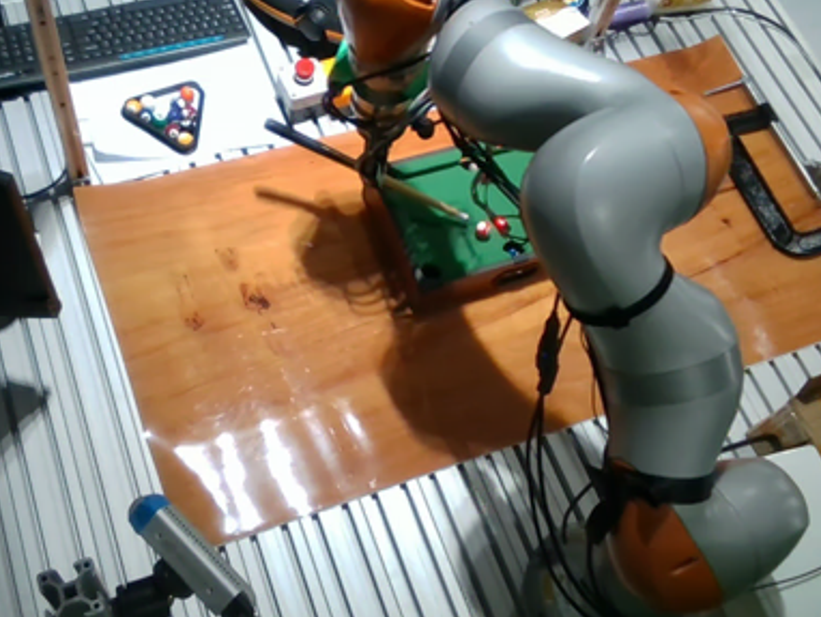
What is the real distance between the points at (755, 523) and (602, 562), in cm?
15.4
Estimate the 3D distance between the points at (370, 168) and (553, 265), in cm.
51.3
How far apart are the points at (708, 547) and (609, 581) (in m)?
0.107
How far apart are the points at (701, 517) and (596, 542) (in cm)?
11.5
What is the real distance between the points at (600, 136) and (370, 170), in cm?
53.2
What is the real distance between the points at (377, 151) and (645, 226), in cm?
56.0
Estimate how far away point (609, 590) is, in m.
0.999
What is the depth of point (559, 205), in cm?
87.1
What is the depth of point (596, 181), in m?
0.860
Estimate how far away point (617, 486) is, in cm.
97.6
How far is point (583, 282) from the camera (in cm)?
90.0
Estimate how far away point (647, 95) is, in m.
0.925
